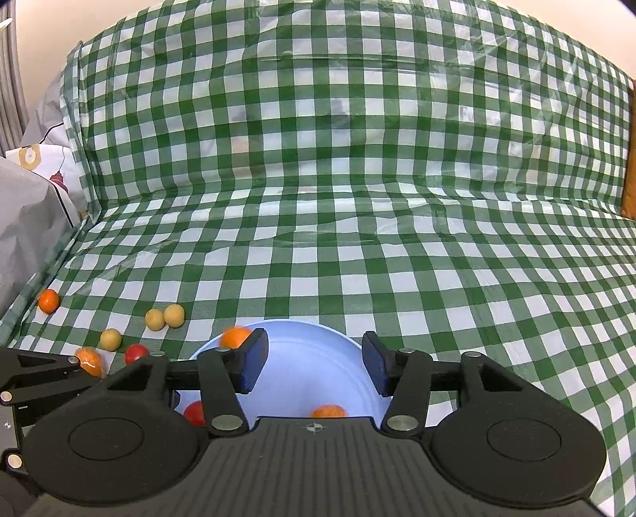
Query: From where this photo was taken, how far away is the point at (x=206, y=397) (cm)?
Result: about 6.5 cm
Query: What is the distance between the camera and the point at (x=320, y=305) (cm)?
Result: about 33.7 cm
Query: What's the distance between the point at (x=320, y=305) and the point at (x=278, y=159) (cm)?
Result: about 30.8 cm
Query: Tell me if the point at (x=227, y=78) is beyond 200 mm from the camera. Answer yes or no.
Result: yes
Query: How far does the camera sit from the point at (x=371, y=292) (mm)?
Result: about 349 mm
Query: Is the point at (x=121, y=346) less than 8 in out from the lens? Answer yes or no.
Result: no
